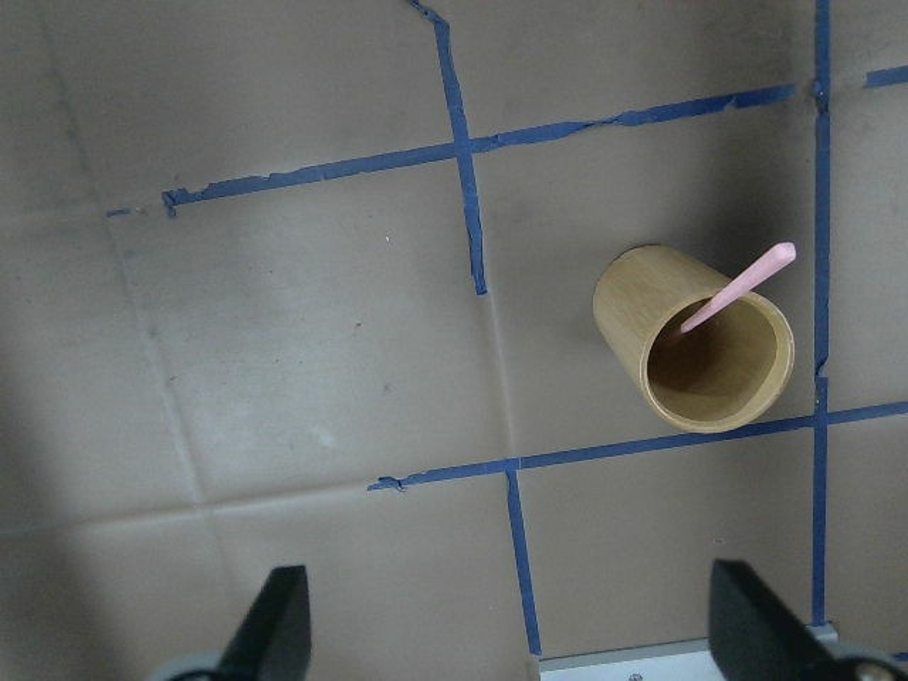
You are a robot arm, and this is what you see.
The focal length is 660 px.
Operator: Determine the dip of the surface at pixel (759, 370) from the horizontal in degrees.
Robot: 88
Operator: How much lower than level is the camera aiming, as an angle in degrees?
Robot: 72
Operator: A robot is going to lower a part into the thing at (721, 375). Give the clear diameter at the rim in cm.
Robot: 7.4
